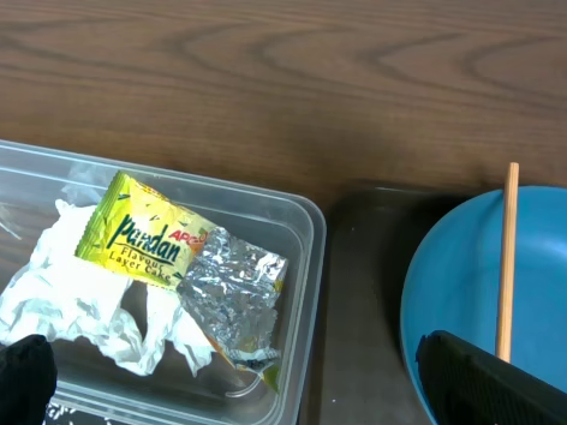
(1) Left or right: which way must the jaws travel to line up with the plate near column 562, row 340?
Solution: right
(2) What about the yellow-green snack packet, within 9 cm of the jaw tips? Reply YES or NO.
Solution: NO.
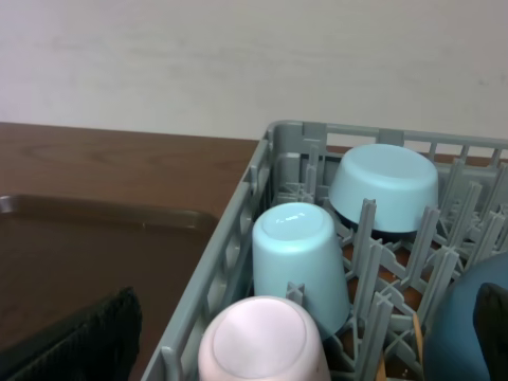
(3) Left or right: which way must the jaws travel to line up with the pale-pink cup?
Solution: left
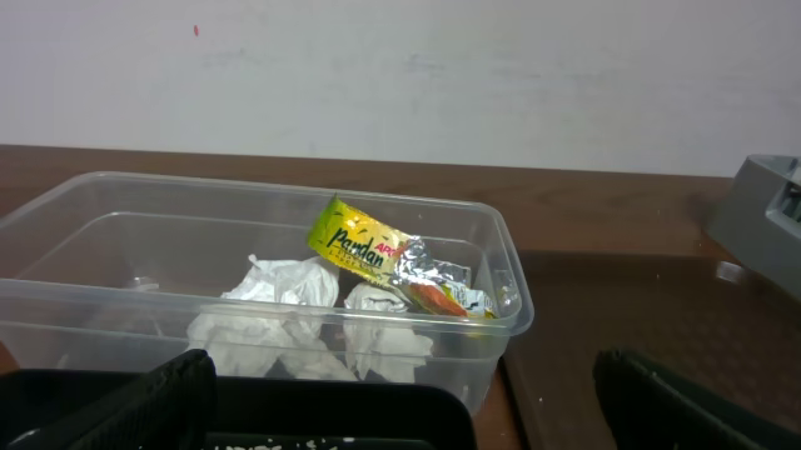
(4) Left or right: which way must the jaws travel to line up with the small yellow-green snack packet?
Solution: left
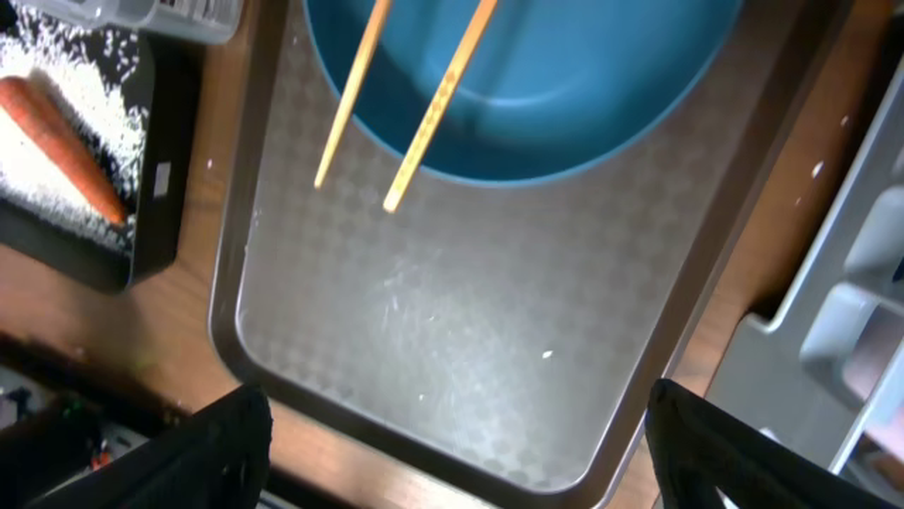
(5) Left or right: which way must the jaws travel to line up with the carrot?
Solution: left
